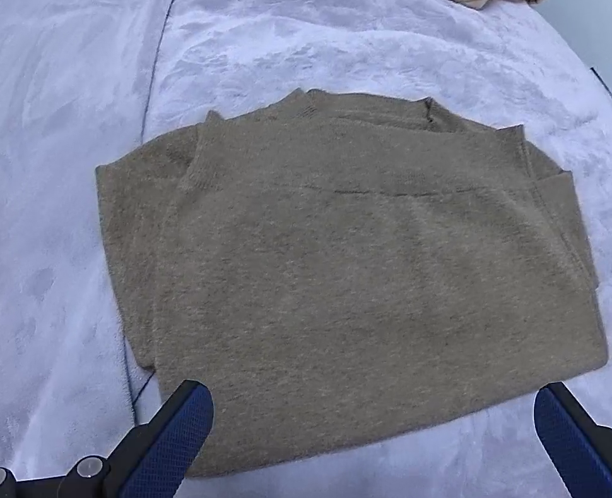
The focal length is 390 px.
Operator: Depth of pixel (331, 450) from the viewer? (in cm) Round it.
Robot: 24 centimeters
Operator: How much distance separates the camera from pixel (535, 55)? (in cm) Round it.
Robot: 49 centimeters
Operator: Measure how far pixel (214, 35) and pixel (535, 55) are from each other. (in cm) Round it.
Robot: 48 centimeters
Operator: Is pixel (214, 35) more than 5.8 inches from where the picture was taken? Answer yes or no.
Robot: yes
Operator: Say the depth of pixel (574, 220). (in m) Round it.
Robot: 0.37 meters
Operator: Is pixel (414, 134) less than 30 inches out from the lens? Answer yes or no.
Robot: yes
